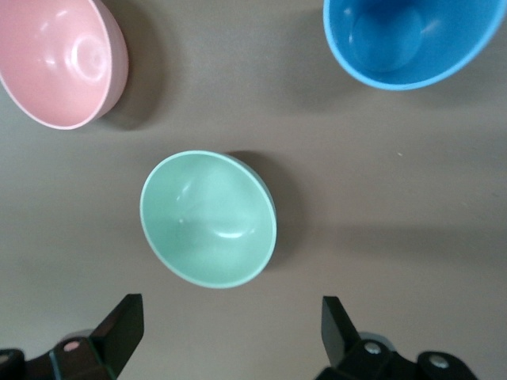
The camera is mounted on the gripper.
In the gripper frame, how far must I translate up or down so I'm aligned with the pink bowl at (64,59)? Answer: 17.9 cm up
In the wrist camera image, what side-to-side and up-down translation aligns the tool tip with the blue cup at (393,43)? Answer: 12.2 cm to the right / 16.7 cm up
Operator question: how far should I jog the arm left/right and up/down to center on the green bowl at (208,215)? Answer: 3.9 cm to the left / 1.3 cm up
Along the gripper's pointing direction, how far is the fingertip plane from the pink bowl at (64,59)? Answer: 17.9 cm
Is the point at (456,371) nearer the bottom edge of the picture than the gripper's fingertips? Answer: yes
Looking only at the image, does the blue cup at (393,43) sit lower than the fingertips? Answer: no
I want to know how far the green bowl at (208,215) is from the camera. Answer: 33.8 cm
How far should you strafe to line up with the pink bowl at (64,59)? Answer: 18.8 cm to the left
